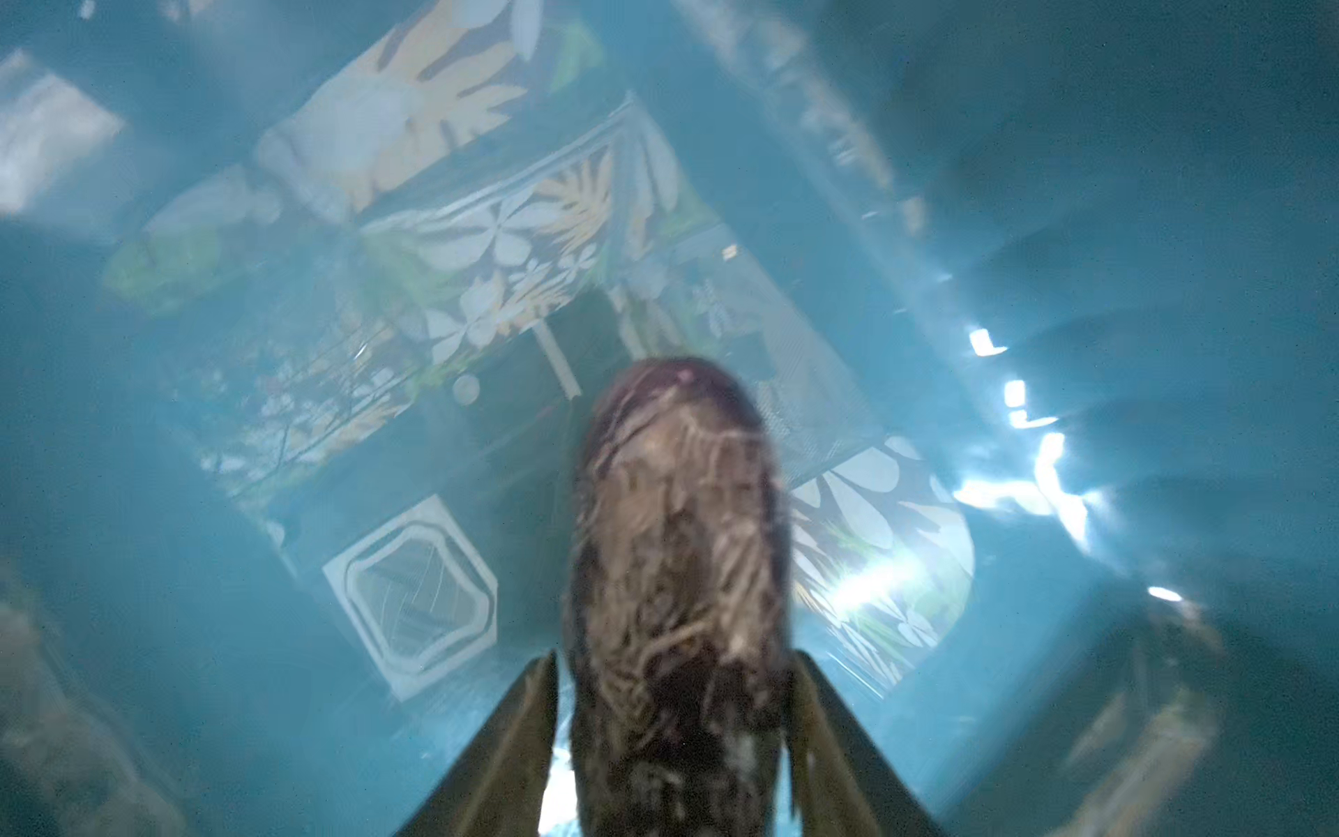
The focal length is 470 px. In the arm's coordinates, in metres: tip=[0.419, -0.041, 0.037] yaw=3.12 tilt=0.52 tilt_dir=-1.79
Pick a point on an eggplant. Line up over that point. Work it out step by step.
Eggplant: pixel (674, 579)
Going straight down, the gripper lands at: (669, 685)
Error right in the picture ~ -0.003 m
Error up in the picture ~ 0.025 m
Picture right, in the arm's axes = (cos(yaw), sin(yaw)) = (cos(3.12), sin(3.12)) = (-1.000, 0.022)
Picture up, in the arm's axes = (-sin(yaw), cos(yaw)) = (-0.022, -1.000)
Move = error right * picture right + error up * picture up = -0.003 * (-1.000, 0.022) + 0.025 * (-0.022, -1.000) = (0.002, -0.025) m
Target = tip + move = (0.419, -0.041) + (0.002, -0.025) = (0.421, -0.066) m
Distance to move = sqrt(0.002**2 + (-0.025)**2) = 0.025 m
Lined up to begin with (within 0.02 m)? 0.025 >= 0.02, so no
